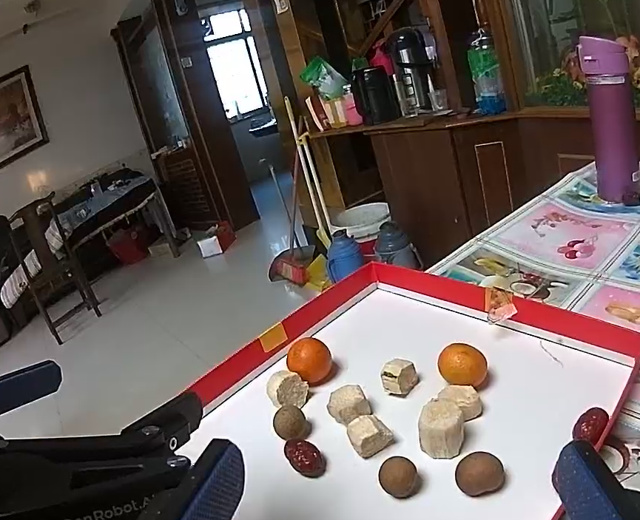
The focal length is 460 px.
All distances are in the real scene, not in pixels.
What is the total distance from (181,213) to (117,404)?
8.961 ft

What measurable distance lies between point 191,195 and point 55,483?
13.567 ft

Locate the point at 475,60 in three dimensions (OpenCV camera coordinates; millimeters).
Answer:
(493, -695, 1383)

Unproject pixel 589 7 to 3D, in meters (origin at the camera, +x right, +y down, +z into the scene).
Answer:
(0.774, -0.826, 1.075)

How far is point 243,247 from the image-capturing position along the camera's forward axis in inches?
130.30

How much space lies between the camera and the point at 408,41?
1726mm

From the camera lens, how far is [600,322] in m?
0.26

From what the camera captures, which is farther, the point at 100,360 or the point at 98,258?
the point at 98,258

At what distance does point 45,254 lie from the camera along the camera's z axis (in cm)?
282.7

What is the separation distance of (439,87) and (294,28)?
769 millimetres

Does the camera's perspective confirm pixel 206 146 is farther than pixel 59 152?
No

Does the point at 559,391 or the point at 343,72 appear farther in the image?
the point at 343,72

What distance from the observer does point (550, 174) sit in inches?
54.28

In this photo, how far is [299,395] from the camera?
0.31m

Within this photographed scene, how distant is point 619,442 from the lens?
7.95 inches

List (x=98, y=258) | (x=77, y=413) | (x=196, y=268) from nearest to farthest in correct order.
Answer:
1. (x=77, y=413)
2. (x=196, y=268)
3. (x=98, y=258)

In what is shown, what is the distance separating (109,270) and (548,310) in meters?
4.30

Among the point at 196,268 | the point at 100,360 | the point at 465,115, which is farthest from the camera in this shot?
the point at 196,268

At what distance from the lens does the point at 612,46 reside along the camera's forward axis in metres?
0.42

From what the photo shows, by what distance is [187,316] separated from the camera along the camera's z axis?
2.47 m

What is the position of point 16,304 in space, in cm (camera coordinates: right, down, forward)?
(-275.9, 28.3, 343.4)

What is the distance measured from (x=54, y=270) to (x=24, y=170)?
6.482 feet

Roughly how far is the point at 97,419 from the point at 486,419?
2.00 metres
